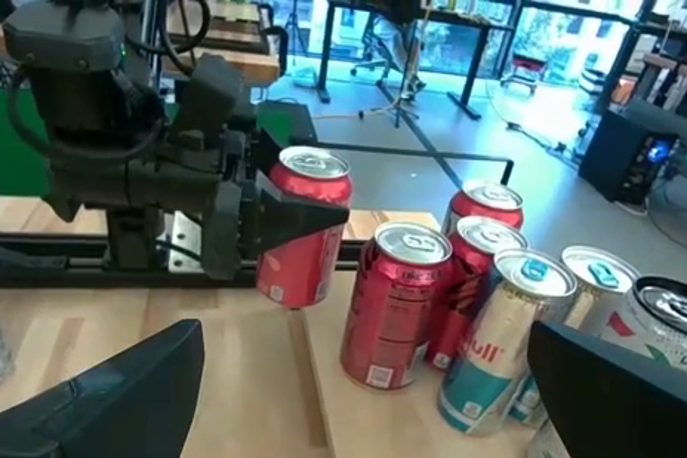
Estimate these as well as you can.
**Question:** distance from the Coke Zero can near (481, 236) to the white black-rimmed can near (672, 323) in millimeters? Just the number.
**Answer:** 138

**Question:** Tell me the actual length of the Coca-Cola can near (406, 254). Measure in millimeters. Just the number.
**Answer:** 125

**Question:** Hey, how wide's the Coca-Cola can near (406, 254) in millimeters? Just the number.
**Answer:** 56

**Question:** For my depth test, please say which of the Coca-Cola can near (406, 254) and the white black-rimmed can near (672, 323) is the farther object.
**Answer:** Coca-Cola can

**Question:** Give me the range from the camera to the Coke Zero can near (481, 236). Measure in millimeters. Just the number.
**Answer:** 350

